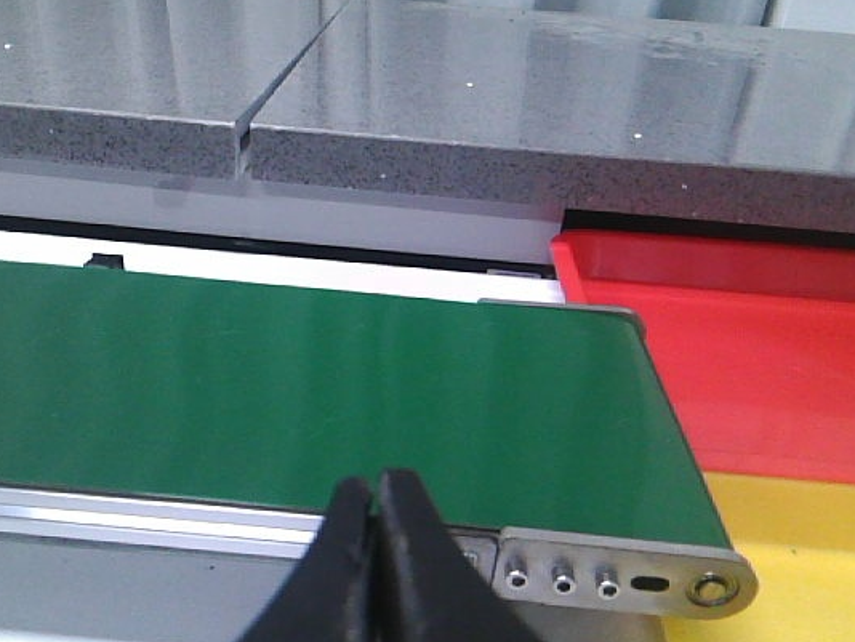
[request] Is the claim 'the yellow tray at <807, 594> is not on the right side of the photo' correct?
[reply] no
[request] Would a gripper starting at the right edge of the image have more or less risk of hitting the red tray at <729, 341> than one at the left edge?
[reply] more
